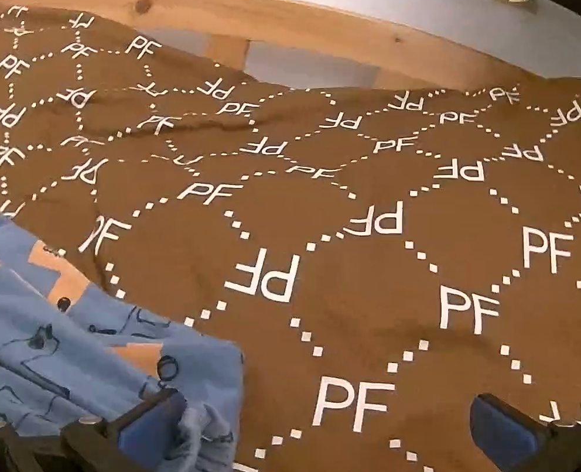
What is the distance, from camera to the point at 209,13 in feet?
1.468

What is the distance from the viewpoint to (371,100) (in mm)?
413

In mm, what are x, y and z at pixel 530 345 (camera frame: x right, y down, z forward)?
(117, 51, 186)

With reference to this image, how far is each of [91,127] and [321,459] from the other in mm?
343

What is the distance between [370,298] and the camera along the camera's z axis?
0.209 meters

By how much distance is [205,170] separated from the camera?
299 mm

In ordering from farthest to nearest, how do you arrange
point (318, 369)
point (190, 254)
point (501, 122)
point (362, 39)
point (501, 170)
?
point (362, 39) → point (501, 122) → point (501, 170) → point (190, 254) → point (318, 369)

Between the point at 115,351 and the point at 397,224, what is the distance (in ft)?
0.524

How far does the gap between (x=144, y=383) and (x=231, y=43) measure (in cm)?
41.3

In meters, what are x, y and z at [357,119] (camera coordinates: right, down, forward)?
(0.060, -0.108, 0.392)

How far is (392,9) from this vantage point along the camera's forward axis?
48.5 cm

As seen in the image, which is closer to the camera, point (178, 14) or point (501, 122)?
point (501, 122)

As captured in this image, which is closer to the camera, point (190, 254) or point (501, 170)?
point (190, 254)

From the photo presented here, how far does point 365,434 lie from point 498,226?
0.143 metres

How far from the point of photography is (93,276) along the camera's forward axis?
222 mm

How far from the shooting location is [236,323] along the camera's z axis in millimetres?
207

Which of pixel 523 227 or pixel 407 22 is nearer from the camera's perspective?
pixel 523 227

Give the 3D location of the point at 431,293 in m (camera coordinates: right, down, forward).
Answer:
(0.069, 0.028, 0.206)

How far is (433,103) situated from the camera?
0.408 meters

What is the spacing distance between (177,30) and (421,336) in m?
0.433

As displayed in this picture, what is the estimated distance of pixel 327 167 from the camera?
1.046 ft

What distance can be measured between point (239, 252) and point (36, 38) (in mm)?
403

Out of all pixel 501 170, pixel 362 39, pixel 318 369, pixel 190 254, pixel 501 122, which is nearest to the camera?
pixel 318 369
